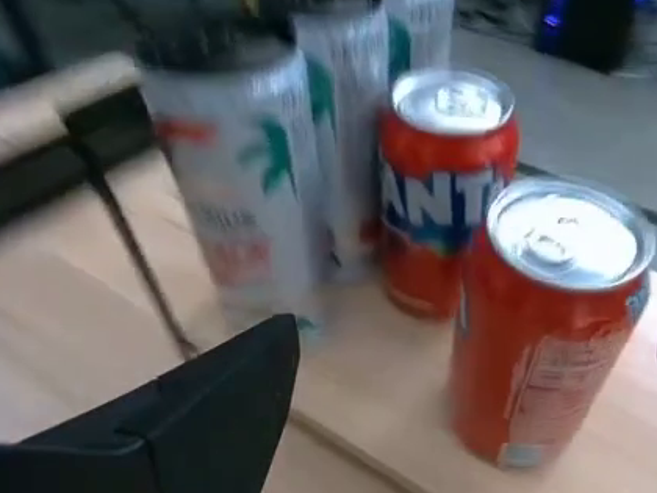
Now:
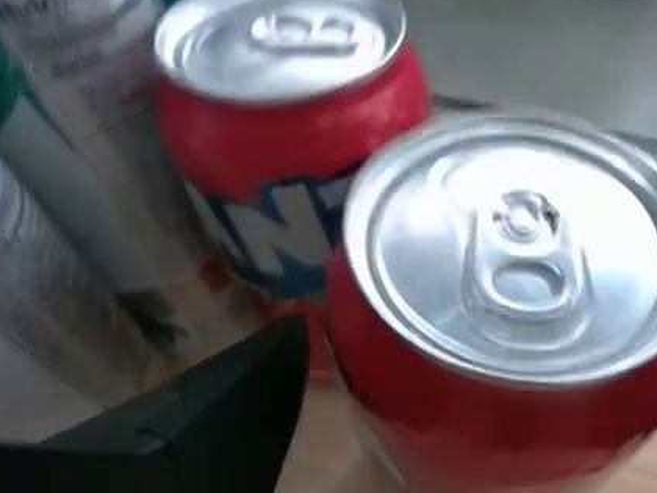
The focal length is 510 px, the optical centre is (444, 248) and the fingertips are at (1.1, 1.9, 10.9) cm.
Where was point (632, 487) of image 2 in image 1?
[616, 417]
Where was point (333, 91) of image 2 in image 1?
[471, 134]
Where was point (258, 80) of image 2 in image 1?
[436, 122]
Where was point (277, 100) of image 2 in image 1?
[443, 133]
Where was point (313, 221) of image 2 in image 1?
[447, 197]
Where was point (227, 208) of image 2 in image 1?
[406, 181]
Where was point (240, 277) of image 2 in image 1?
[393, 226]
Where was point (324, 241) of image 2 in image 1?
[449, 211]
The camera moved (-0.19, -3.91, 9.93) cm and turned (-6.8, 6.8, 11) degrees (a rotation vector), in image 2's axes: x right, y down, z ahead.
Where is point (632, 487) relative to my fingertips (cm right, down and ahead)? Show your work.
In image 1: (616, 417)
Lens distortion: small
With the camera's turn undone = (616, 417) rotated by (6.8, -6.8, -11) degrees = (569, 320)
Shift in y = 320 - 487 = -167 px
Pixels from centre = 320 - 248 = 72 px
Depth = (focal length · move down - pixels from centre · move ahead) / shift = (510 · (-3.91) - 72 · 9.93) / (-167) = (-1994.1 - 714.96) / (-167) = -2709.06 / (-167) = 16.2 cm
Right of the camera = (x - centre x) · depth / focal length = (632 - 444) · 16.2 / 510 = 6.0 cm
Down from the camera = (y - centre y) · depth / focal length = (487 - 248) · 16.2 / 510 = 7.6 cm
From the fingertips = (right, down, depth) - fingertips = (6.0, 7.6, 16.2) - (1.1, 1.9, 10.9) = (4.9, 5.7, 5.3) cm
Would closing now pinch that exact spot? no
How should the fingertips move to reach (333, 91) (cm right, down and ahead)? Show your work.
In image 1: (471, 134)
Lens distortion: small
With the camera's turn undone = (471, 134) rotated by (6.8, -6.8, -11) degrees = (381, 71)
Shift in x = 381 - 333 = 48 px
Pixels from centre = 381 - 444 = -63 px
Depth = (focal length · move right - pixels from centre · move ahead) / shift = (510 · (-0.19) - (-63) · 9.93) / 48 = (-96.9 - (-625.59)) / 48 = 528.69 / 48 = 11.0 cm
Right of the camera = (x - centre x) · depth / focal length = (333 - 444) · 11.0 / 510 = -2.4 cm
Down from the camera = (y - centre y) · depth / focal length = (91 - 248) · 11.0 / 510 = -3.4 cm
From the fingertips = (right, down, depth) - fingertips = (-2.4, -3.4, 11.0) - (1.1, 1.9, 10.9) = (-3.5, -5.3, 0.1) cm
Would closing now pinch that exact spot? no
